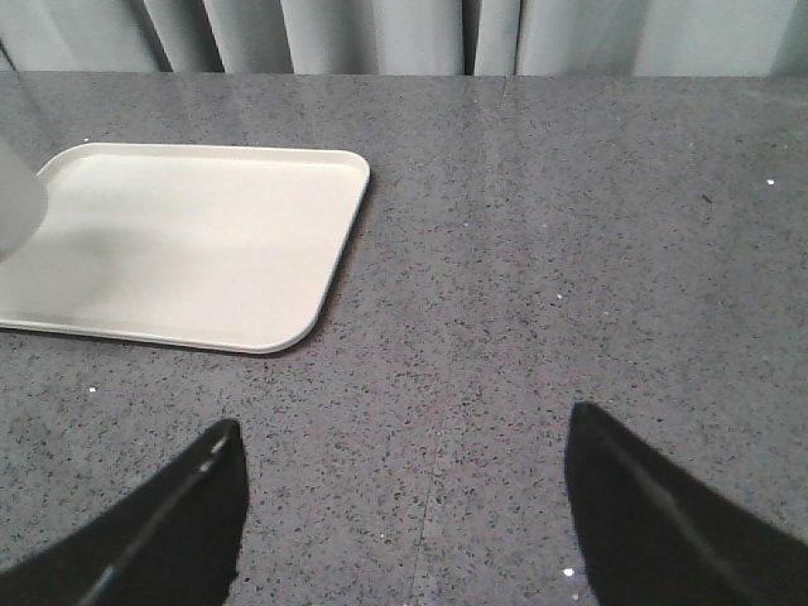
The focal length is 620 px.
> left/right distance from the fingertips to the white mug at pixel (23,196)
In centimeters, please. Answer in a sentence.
Taken left-right from the claw, the white mug at pixel (23,196) is located 24.7 centimeters left.
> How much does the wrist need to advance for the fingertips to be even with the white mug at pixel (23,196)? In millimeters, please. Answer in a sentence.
For the fingertips to be even with the white mug at pixel (23,196), the arm must advance 298 millimeters.
